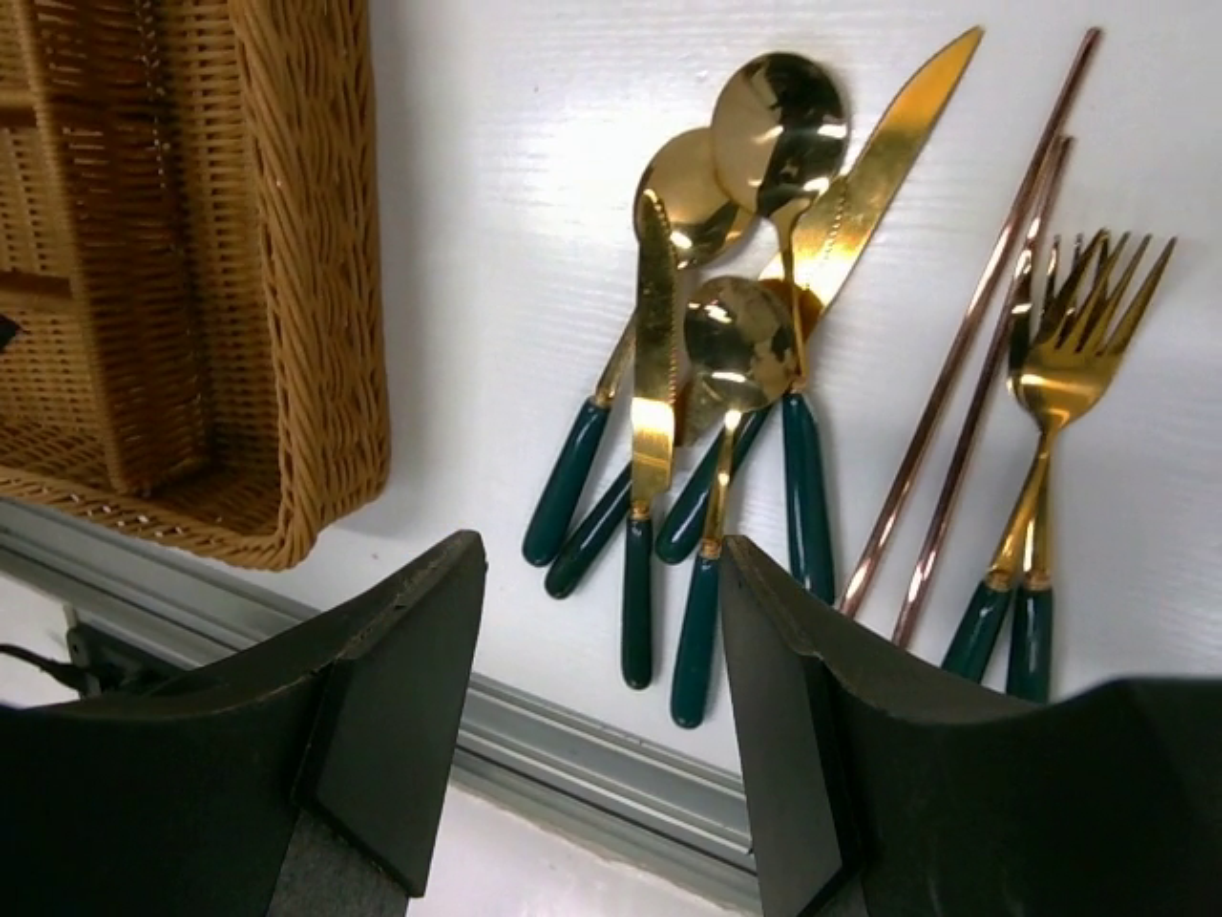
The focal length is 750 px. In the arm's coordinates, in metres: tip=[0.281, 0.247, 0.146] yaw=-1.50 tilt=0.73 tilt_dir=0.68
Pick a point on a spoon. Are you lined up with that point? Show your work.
Spoon: pixel (739, 335)
Spot straight below the gripper: (777, 419)
Offset right in the picture: about -0.006 m
Offset up in the picture: about 0.030 m
Picture right, in the arm's axes = (cos(yaw), sin(yaw)) = (cos(-1.50), sin(-1.50)) = (0.071, -0.997)
Picture up, in the arm's axes = (-sin(yaw), cos(yaw)) = (0.997, 0.071)
Move = offset right * picture right + offset up * picture up = -0.006 * (0.071, -0.997) + 0.030 * (0.997, 0.071) = (0.029, 0.008) m
Goal = tip + move = (0.281, 0.247) + (0.029, 0.008) = (0.310, 0.255) m
Length of the move = sqrt(0.029^2 + 0.008^2) = 0.030 m
Lined up (within 0.02 m)? 0.030 >= 0.02, so no
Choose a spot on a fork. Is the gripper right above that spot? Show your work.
Fork: pixel (1066, 371)
Spot straight below the gripper: (777, 419)
Offset right in the picture: about 0.083 m
Offset up in the picture: about 0.023 m
Picture right, in the arm's axes = (cos(yaw), sin(yaw)) = (cos(-1.50), sin(-1.50)) = (0.071, -0.997)
Picture up, in the arm's axes = (-sin(yaw), cos(yaw)) = (0.997, 0.071)
Move = offset right * picture right + offset up * picture up = 0.083 * (0.071, -0.997) + 0.023 * (0.997, 0.071) = (0.029, -0.081) m
Goal = tip + move = (0.281, 0.247) + (0.029, -0.081) = (0.310, 0.166) m
Length of the move = sqrt(0.029^2 + (-0.081)^2) = 0.086 m
Lined up (within 0.02 m)? 0.086 >= 0.02, so no
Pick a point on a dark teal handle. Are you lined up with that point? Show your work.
Dark teal handle: pixel (558, 501)
Spot straight below the gripper: (777, 419)
Offset right in the picture: about -0.084 m
Offset up in the picture: about -0.042 m
Picture right, in the arm's axes = (cos(yaw), sin(yaw)) = (cos(-1.50), sin(-1.50)) = (0.071, -0.997)
Picture up, in the arm's axes = (-sin(yaw), cos(yaw)) = (0.997, 0.071)
Move = offset right * picture right + offset up * picture up = -0.084 * (0.071, -0.997) + (-0.042) * (0.997, 0.071) = (-0.048, 0.081) m
Goal = tip + move = (0.281, 0.247) + (-0.048, 0.081) = (0.233, 0.328) m
Length of the move = sqrt((-0.048)^2 + 0.081^2) = 0.094 m
Lined up (within 0.02 m)? 0.094 >= 0.02, so no
